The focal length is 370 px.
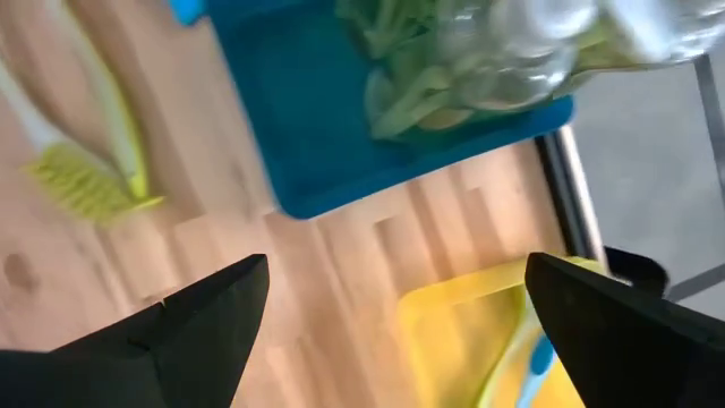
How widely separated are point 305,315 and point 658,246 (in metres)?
1.652

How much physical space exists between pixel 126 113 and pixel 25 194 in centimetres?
10.7

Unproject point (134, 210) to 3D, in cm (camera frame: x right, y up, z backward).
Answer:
(-20.0, -0.6, -31.0)

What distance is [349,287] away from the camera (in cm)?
35.0

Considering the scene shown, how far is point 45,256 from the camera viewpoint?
300mm

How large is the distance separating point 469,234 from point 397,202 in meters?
0.082

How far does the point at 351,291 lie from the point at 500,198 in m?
0.174

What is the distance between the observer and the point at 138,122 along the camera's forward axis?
30.4 cm

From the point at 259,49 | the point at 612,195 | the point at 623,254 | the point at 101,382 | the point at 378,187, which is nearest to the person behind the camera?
the point at 101,382

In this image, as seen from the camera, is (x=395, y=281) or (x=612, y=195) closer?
(x=395, y=281)

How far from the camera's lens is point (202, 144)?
0.315 metres

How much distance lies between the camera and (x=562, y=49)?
14.3 cm

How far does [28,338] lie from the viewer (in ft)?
0.994

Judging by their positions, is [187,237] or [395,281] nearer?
[187,237]

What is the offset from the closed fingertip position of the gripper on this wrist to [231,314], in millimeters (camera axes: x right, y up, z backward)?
(-42, -7, 26)

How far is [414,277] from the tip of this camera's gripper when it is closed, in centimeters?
25.9

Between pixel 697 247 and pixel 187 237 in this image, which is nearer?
pixel 187 237

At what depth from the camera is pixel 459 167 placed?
0.358 meters

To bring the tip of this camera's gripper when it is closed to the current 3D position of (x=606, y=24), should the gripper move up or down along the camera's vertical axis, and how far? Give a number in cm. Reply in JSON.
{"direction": "up", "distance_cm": 10.0}

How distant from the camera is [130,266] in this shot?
0.313m

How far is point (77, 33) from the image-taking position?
0.291m

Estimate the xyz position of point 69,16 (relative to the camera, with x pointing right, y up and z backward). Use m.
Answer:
(-0.238, 0.149, -0.289)

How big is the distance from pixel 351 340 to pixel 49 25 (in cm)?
36.7

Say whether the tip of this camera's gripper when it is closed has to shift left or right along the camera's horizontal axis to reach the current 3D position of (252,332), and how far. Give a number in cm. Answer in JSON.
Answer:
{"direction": "left", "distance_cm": 4.1}

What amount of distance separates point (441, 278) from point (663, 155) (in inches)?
60.40

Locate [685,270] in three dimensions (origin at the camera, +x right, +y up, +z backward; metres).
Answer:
(1.299, -0.274, -1.489)

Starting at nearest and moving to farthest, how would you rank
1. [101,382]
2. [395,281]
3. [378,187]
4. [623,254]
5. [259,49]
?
[101,382] < [378,187] < [259,49] < [395,281] < [623,254]
